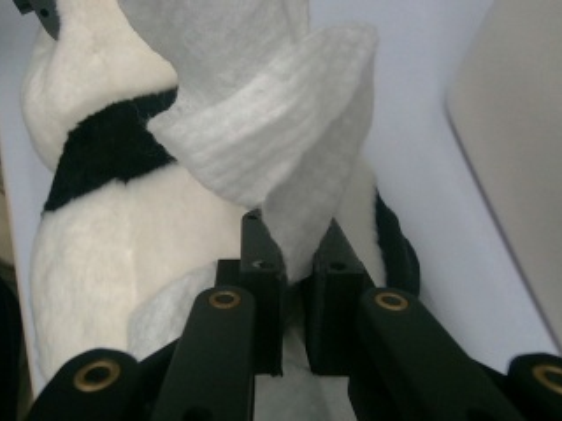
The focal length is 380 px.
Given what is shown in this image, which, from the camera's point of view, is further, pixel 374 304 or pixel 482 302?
pixel 482 302

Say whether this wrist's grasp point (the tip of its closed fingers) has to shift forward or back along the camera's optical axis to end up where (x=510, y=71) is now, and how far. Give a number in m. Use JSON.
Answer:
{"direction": "forward", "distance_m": 0.087}

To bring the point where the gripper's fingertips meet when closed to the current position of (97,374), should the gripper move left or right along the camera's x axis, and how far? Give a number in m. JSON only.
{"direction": "left", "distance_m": 0.026}

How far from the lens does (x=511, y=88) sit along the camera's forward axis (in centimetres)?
20.2

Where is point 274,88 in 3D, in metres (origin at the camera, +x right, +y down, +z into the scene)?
(-0.002, -0.027, 0.086)

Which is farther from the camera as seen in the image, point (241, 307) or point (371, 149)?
point (371, 149)

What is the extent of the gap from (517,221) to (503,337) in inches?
2.58

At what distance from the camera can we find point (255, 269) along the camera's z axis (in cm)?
7.8

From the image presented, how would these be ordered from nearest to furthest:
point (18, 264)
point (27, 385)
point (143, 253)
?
point (143, 253) < point (18, 264) < point (27, 385)

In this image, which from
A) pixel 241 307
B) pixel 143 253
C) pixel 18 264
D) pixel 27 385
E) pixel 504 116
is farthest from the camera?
pixel 27 385

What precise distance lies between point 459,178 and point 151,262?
0.216 meters

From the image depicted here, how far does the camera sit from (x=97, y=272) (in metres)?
0.116

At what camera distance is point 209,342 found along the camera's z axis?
0.060 m

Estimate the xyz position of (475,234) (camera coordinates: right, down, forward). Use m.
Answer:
(0.118, 0.015, 0.245)

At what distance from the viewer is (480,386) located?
0.174 feet

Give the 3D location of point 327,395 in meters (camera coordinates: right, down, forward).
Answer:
(0.010, 0.041, 0.085)

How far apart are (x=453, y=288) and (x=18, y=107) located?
13.20 inches

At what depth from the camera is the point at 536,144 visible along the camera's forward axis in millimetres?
195

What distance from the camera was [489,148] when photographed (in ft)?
0.760

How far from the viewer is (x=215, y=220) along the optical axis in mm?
104

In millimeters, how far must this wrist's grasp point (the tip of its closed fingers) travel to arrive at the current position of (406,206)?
161

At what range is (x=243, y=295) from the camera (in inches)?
2.86

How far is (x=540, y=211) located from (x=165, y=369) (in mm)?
209

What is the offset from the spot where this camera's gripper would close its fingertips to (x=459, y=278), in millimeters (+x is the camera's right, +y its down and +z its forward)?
(106, 32, 123)

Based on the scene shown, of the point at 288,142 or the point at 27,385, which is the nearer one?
the point at 288,142

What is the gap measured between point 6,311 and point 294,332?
0.339 m

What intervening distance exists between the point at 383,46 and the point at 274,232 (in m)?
0.253
